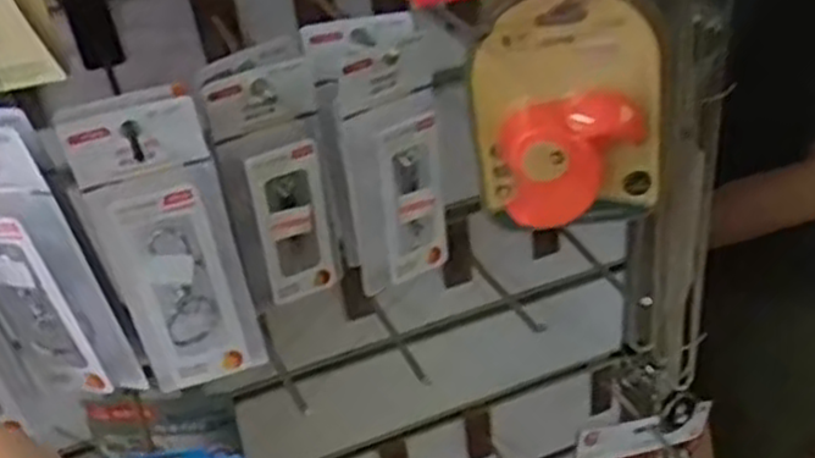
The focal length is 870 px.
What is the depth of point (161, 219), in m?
0.419
